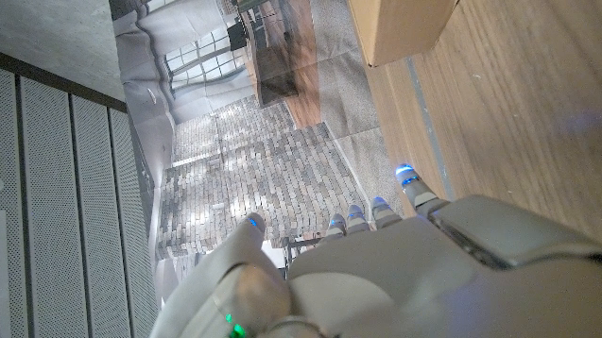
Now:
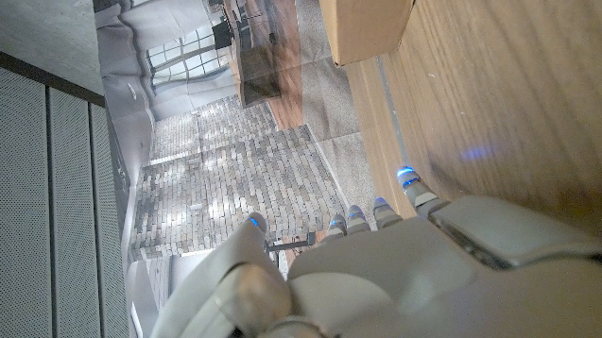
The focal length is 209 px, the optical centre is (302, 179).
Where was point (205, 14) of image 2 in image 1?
[220, 16]
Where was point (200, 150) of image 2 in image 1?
[220, 151]
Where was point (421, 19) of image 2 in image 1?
[466, 19]
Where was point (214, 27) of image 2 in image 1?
[228, 29]
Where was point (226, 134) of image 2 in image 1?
[245, 134]
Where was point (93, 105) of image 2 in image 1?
[113, 110]
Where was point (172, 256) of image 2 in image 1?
[197, 253]
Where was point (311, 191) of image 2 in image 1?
[330, 188]
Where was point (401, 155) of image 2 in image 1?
[432, 153]
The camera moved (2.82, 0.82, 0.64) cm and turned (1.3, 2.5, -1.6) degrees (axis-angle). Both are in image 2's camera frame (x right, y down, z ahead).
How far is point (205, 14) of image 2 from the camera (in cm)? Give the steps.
Match in image 1: (220, 16)
Lens distortion: small, but non-square pixels can throw off triangulation
Depth ~ 67.3 cm
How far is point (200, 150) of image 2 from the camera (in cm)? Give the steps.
Match in image 1: (220, 151)
Lens distortion: small
With the camera's turn undone = (220, 151) rotated by (-1.3, -2.5, 1.6) degrees = (210, 153)
Shift in x = 210 - 200 = 10 px
Pixels from centre = 210 - 302 = -92 px
Depth = (focal length * move right - pixels from centre * move ahead) / shift = (209 * 2.82 - (-92) * 0.64) / 10 = (589.38 - (-58.88)) / 10 = 648.26 / 10 = 64.8 cm
